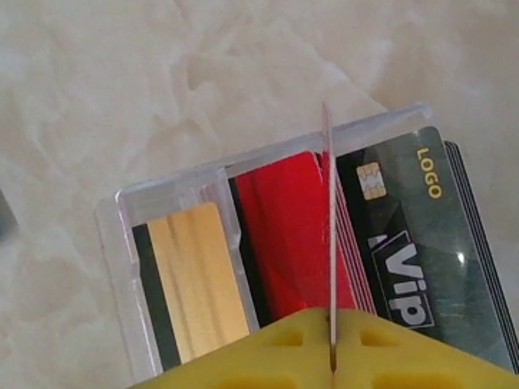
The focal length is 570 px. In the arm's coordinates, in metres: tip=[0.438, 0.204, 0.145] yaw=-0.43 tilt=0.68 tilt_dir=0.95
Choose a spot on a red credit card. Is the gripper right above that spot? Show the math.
Red credit card: pixel (283, 194)
Going straight down, the gripper lands at: (288, 300)
Error right in the image ~ -0.003 m
Error up in the image ~ 0.032 m
Image right, in the arm's axes = (cos(yaw), sin(yaw)) = (cos(-0.43), sin(-0.43)) = (0.909, -0.417)
Image up, in the arm's axes = (-sin(yaw), cos(yaw)) = (0.417, 0.909)
Move = error right * image right + error up * image up = -0.003 * (0.909, -0.417) + 0.032 * (0.417, 0.909) = (0.011, 0.030) m
Target = tip + move = (0.438, 0.204) + (0.011, 0.030) = (0.449, 0.234) m
Distance to move = sqrt(0.011**2 + 0.030**2) = 0.032 m
Lined up (within 0.02 m)? 0.032 >= 0.02, so no
